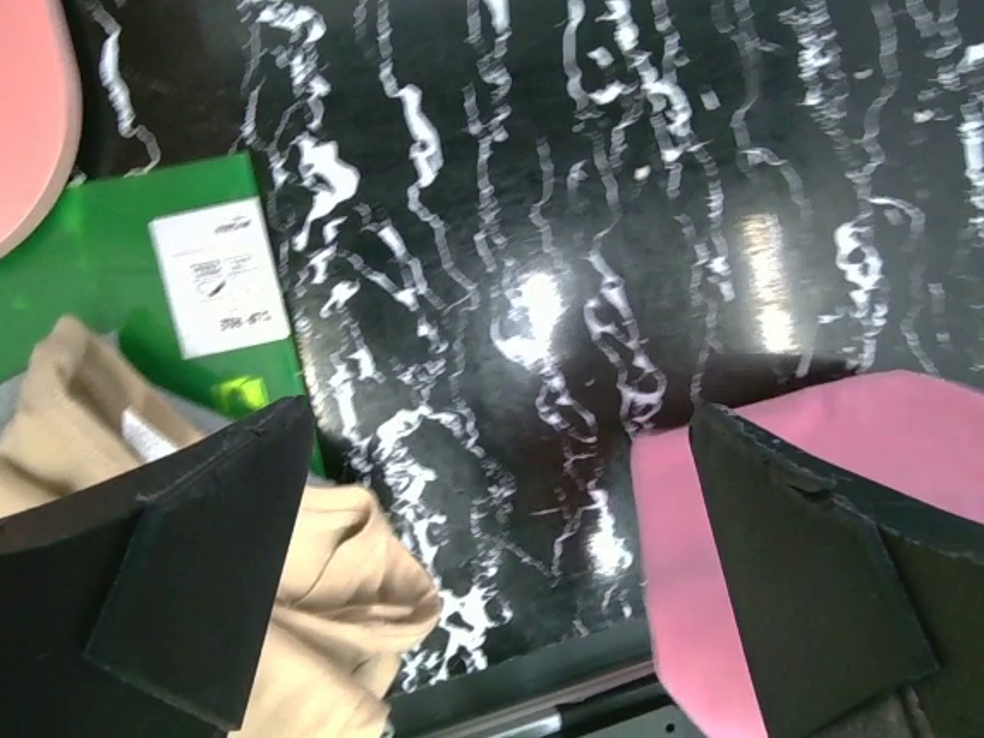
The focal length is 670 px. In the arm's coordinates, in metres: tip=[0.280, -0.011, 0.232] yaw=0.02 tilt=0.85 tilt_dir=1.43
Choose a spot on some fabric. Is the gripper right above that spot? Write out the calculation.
Fabric: pixel (358, 601)
Going straight down, the gripper lands at: (431, 354)
Error right in the image: about -0.037 m
Error up in the image: about -0.122 m
Image right, in the arm's axes = (cos(yaw), sin(yaw)) = (cos(0.02), sin(0.02)) = (1.000, 0.020)
Image up, in the arm's axes = (-sin(yaw), cos(yaw)) = (-0.020, 1.000)
Move = error right * image right + error up * image up = -0.037 * (1.000, 0.020) + (-0.122) * (-0.020, 1.000) = (-0.035, -0.123) m
Goal = tip + move = (0.280, -0.011) + (-0.035, -0.123) = (0.245, -0.134) m
Length of the move = sqrt((-0.035)^2 + (-0.123)^2) = 0.128 m
Lined up (within 0.02 m)? 0.128 >= 0.02, so no
